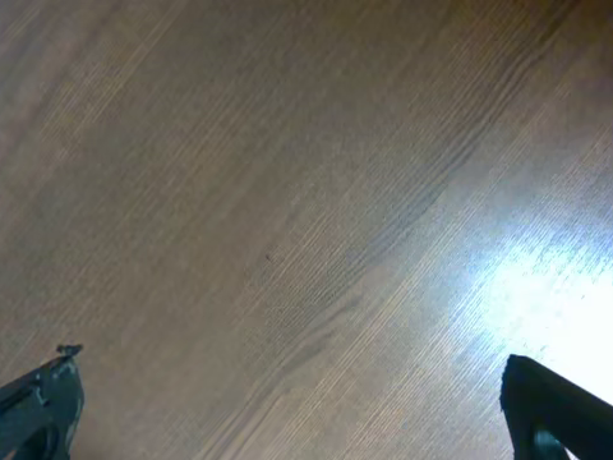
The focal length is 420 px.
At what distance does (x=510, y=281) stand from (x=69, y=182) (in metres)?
0.387

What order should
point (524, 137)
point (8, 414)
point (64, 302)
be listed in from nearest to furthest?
point (8, 414), point (64, 302), point (524, 137)

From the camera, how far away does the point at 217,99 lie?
352 millimetres

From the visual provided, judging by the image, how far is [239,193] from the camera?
35.1 centimetres

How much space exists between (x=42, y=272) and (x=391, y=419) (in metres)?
0.323

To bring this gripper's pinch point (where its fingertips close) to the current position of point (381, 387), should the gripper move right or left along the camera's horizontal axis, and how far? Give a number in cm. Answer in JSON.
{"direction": "right", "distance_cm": 6.9}

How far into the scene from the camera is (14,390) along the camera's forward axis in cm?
7.1

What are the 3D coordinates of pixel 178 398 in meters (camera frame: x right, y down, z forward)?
(-0.109, 0.143, 0.345)

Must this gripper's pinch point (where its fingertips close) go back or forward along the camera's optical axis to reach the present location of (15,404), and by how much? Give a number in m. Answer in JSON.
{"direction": "back", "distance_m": 0.026}

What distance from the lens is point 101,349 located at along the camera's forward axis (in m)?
0.341

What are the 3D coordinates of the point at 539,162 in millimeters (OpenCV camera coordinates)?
(200, -58, 368)

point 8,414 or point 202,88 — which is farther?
point 202,88

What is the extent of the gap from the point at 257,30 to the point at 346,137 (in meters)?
0.121

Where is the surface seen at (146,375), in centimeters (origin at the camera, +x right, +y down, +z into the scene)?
(-13.6, 12.3, 34.3)

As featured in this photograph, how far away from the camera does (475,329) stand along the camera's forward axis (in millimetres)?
362

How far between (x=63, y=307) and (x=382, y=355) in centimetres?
27.5

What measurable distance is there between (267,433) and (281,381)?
0.046 m

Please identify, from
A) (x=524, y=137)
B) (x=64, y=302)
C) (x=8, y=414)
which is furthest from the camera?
(x=524, y=137)

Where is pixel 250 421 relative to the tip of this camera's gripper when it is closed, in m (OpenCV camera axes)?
(-0.041, 0.127, 0.254)

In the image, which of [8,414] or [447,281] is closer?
[8,414]

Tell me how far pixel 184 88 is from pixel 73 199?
135 millimetres

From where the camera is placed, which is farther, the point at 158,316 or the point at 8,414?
the point at 158,316

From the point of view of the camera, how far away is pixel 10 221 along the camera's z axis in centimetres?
33.9

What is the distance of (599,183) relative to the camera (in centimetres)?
37.1

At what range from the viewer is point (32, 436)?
0.248ft

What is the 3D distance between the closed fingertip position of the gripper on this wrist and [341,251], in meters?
0.264

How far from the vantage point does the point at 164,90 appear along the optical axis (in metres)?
0.349
